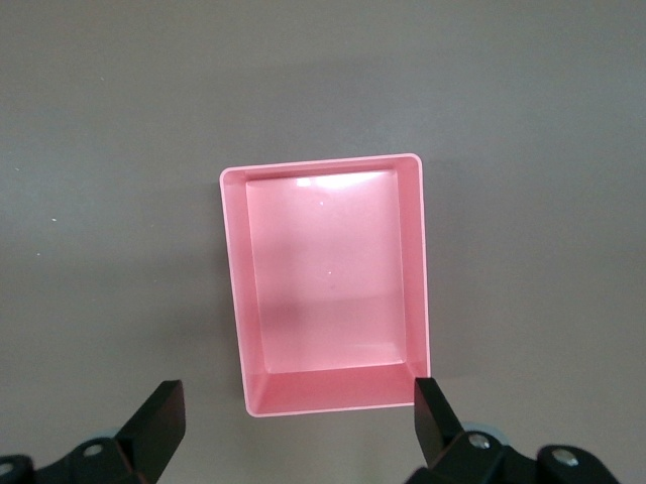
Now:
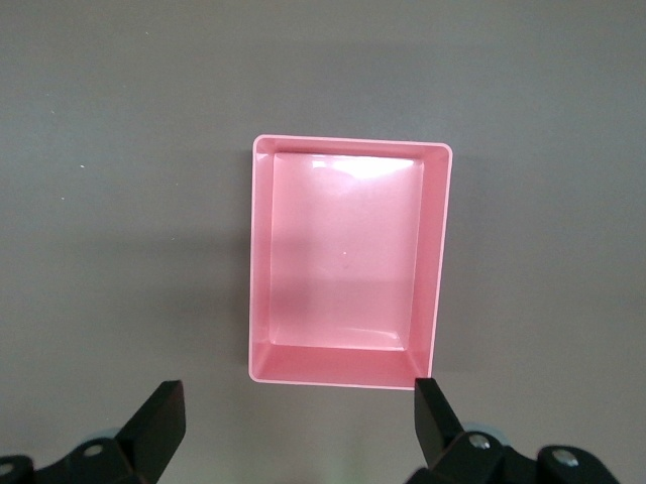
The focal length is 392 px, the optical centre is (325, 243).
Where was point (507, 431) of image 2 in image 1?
[518, 429]
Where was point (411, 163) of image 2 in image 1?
[384, 174]
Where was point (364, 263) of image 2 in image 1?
[351, 280]
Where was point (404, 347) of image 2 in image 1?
[402, 359]
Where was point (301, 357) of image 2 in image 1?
[299, 383]
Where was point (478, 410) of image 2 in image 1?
[487, 413]
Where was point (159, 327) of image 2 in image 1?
[153, 371]
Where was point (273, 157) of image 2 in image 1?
[244, 187]
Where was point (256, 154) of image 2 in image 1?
[225, 187]
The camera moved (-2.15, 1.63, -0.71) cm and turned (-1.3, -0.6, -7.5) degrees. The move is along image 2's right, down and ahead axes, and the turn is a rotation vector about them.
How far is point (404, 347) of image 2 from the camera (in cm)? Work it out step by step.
Match in image 1: (402, 359)
Lens distortion: small
With the camera's turn undone = (402, 359) rotated by (1.3, 0.6, 7.5) degrees = (391, 359)
Shift in x = 391 - 404 = -13 px
Pixels from centre = 391 - 325 = 66 px
Depth = (focal length * move right - pixels from centre * move ahead) / shift = (392 * (-2.15) - 66 * (-0.71)) / (-13) = (-842.8 - (-46.86)) / (-13) = -795.94 / (-13) = 61.2 cm
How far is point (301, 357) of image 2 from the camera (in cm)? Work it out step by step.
Match in image 1: (299, 383)
Lens distortion: small
With the camera's turn undone = (299, 383) rotated by (1.3, 0.6, 7.5) degrees = (286, 369)
Shift in x = 286 - 301 = -15 px
Pixels from centre = 286 - 325 = -39 px
Depth = (focal length * move right - pixels from centre * move ahead) / shift = (392 * (-2.15) - (-39) * (-0.71)) / (-15) = (-842.8 - 27.69) / (-15) = -870.49 / (-15) = 58.0 cm
